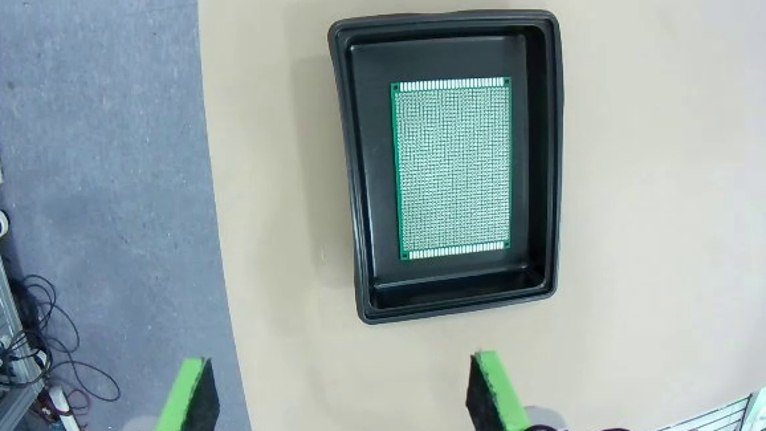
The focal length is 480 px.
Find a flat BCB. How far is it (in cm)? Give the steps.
Position in the image: (452, 167)
Endpoints: (450, 80), (458, 254)
Size in pixels = √((458 - 450)² + (254 - 80)²) = 174 px
True size ≈ 11.8 cm
Distance from the camera = focal length · true size / size in pixels = 480 · 11.8 / 174 = 32.6 cm
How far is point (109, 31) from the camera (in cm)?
106.3
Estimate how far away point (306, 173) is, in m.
0.305
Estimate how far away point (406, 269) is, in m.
0.328
